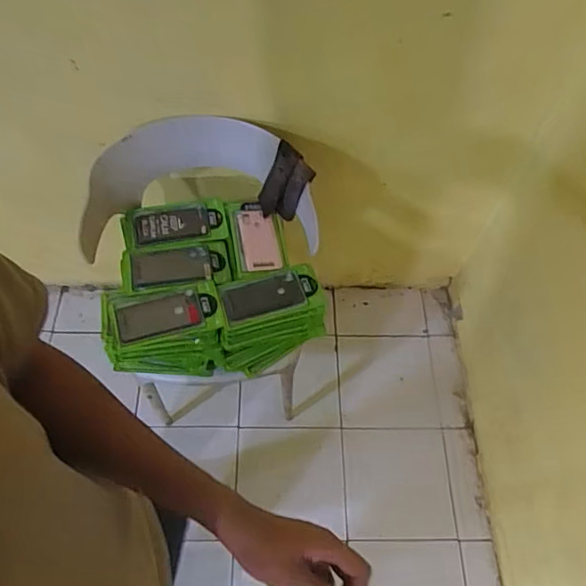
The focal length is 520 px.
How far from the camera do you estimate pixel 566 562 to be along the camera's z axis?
1036mm

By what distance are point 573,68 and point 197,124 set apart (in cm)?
75.5

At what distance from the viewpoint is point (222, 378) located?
108.7cm

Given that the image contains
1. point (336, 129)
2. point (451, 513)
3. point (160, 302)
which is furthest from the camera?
point (451, 513)

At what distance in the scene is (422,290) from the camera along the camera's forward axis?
1675 millimetres

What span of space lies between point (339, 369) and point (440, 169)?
2.130 ft

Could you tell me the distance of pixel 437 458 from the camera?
142.9 cm

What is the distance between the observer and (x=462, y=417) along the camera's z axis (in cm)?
149.4

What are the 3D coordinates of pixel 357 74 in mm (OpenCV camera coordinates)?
(117, -396, 941)

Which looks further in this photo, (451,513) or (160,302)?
(451,513)

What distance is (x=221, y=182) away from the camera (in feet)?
3.998

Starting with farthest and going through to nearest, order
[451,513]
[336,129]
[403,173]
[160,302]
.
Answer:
[451,513], [403,173], [336,129], [160,302]

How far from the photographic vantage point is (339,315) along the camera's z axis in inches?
63.65

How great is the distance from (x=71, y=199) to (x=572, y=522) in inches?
50.21

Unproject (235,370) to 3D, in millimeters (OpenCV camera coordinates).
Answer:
(-119, 160, 1076)

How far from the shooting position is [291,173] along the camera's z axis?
1048mm

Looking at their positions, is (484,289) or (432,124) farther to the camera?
(484,289)

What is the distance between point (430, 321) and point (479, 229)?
35.9cm

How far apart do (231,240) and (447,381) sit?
831mm

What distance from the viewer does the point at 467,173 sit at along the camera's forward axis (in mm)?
1246

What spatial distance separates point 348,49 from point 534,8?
1.168 ft

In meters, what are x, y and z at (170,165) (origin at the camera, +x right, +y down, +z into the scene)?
(-0.273, -0.285, 1.157)
